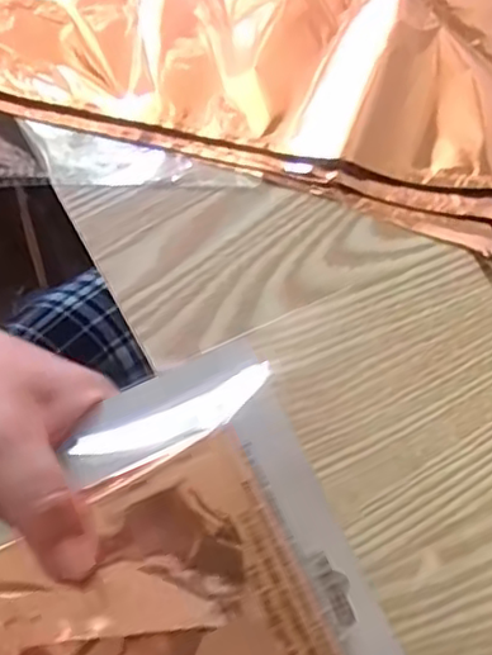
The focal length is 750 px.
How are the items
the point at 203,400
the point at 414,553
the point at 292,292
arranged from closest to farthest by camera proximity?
the point at 203,400 < the point at 414,553 < the point at 292,292

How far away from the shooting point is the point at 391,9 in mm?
381

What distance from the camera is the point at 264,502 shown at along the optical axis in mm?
275

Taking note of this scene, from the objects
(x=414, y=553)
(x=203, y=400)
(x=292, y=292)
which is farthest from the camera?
(x=292, y=292)

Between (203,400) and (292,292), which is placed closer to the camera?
(203,400)

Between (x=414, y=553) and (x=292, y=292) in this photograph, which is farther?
(x=292, y=292)

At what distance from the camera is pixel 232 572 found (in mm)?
266

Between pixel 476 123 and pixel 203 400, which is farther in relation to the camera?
pixel 476 123

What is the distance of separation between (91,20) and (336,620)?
0.310 metres

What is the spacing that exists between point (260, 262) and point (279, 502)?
0.121 m

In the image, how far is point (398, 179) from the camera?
0.359 meters

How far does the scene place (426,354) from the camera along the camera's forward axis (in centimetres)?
34.1

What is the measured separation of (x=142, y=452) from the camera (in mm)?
277

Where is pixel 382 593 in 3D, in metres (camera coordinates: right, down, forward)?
(0.056, 0.107, 0.313)

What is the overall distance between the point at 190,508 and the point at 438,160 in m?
0.202

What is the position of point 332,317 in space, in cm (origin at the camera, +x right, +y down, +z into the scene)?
(4.0, -0.5, 34.5)

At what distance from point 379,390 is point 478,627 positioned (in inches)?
4.03

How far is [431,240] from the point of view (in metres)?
0.355

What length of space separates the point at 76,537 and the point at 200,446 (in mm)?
52

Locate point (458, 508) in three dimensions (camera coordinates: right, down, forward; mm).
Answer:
(90, 76, 322)

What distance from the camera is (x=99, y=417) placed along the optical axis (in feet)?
0.919

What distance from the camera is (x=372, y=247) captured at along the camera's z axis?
1.163ft

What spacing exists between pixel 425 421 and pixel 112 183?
18.5 centimetres
